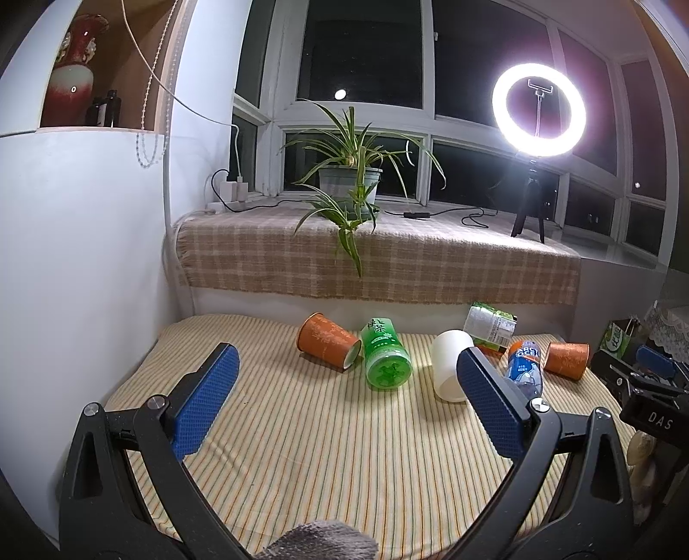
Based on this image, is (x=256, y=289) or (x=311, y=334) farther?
(x=256, y=289)

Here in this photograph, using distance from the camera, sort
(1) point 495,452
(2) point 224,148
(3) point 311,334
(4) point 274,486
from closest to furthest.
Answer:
(4) point 274,486 < (1) point 495,452 < (3) point 311,334 < (2) point 224,148

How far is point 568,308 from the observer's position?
505 mm

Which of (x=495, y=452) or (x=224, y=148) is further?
(x=224, y=148)

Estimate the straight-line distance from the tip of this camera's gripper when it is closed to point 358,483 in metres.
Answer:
0.206

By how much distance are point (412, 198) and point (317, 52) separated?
87.3cm

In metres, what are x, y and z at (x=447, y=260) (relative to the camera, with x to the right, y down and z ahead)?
(0.191, -0.023, 0.471)

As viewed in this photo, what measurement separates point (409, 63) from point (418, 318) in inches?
46.26

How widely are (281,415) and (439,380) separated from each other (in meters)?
0.214

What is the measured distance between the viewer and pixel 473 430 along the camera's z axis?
27.6cm

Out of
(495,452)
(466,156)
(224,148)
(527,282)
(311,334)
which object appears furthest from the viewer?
(466,156)

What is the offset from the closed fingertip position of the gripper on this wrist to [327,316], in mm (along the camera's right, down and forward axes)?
(-34, 51, 392)

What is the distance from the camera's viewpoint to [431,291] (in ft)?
1.617

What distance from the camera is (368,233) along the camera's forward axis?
1.525 ft

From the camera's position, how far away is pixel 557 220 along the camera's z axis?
1173mm

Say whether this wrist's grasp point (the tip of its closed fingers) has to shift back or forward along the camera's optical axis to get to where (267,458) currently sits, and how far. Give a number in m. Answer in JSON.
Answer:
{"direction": "forward", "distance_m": 0.106}

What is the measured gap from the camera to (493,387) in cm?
7.6

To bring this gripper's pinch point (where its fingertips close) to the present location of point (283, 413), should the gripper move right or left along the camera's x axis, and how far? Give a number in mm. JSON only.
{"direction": "left", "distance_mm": 80}

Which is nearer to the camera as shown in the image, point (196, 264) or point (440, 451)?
point (440, 451)

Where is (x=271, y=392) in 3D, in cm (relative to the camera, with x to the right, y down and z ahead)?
(-10.4, 16.8, 34.0)

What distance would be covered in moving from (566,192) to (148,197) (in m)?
1.828

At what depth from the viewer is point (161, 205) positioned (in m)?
0.432

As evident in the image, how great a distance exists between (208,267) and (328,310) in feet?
0.855

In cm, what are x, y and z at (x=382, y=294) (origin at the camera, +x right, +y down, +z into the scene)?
(7.1, 3.9, 49.9)

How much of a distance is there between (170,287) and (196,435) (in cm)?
53.9

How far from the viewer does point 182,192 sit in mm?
492

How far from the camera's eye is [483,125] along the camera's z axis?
1.025 metres
